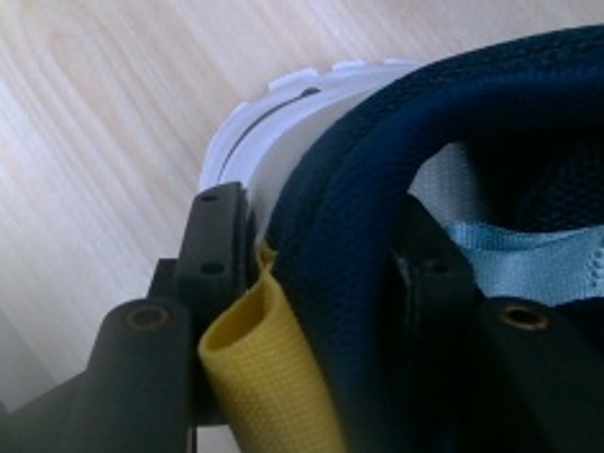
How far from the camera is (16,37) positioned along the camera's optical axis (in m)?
0.166

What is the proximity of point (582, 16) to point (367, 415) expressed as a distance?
0.426 feet

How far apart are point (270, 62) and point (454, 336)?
0.108 m

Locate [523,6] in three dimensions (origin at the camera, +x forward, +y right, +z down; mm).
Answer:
(152, 59, -59)

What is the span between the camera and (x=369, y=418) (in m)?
0.073

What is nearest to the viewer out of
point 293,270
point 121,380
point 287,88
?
point 121,380

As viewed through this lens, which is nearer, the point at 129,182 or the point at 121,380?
the point at 121,380

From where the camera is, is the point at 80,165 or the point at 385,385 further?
the point at 80,165

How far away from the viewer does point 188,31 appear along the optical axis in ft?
0.526

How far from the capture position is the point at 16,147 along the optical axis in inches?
6.74

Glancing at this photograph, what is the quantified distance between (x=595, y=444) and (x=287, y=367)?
0.032 meters

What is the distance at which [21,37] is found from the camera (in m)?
0.166

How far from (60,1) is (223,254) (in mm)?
126

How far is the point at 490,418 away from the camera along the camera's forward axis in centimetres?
6.5

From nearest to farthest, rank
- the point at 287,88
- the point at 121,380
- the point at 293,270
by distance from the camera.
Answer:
the point at 121,380 < the point at 293,270 < the point at 287,88

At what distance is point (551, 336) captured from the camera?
70 mm

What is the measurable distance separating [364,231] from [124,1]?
0.126 meters

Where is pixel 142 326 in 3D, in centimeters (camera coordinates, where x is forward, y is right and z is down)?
(7.0, -2.0, 1.3)

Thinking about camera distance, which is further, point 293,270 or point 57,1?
point 57,1

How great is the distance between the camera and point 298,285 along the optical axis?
0.078 meters

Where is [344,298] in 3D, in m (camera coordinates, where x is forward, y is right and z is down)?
(0.074, 0.005, 0.009)

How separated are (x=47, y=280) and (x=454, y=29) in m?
0.146

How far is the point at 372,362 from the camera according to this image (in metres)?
0.074
